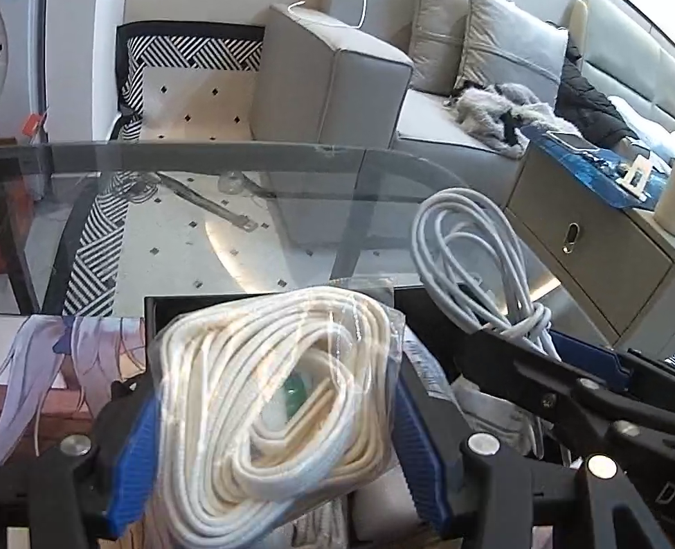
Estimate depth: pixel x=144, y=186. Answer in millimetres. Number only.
392
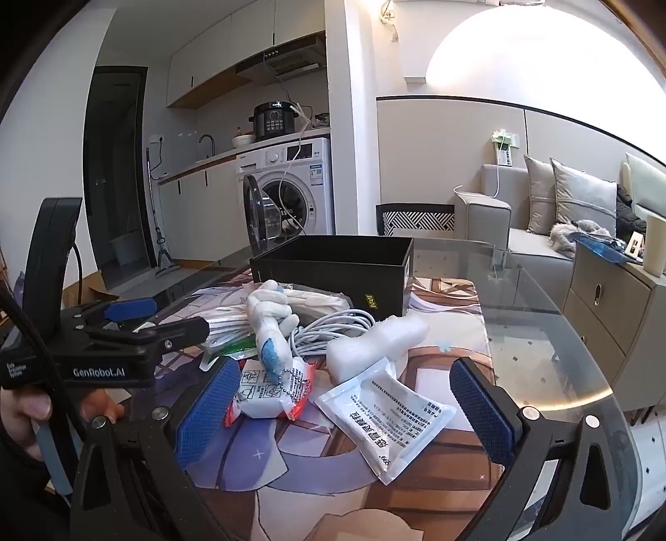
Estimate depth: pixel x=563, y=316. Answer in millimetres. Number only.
251
